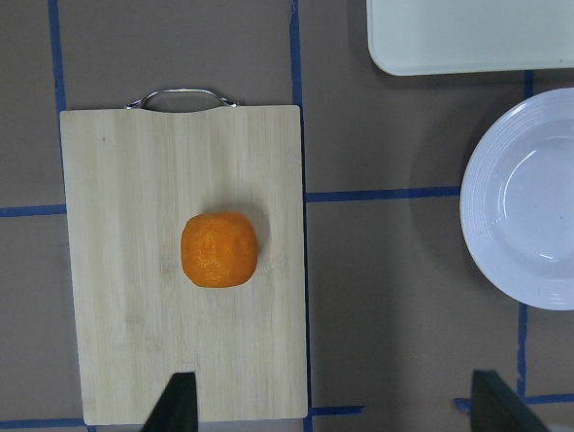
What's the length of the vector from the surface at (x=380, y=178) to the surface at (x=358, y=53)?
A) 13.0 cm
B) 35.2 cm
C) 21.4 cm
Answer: A
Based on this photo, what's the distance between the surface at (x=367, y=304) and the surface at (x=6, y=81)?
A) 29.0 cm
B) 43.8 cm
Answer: B
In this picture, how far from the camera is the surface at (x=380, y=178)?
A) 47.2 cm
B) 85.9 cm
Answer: A
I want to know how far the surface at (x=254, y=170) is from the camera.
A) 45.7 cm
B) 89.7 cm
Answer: A
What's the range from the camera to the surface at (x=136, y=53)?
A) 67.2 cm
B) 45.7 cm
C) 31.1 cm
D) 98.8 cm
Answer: B
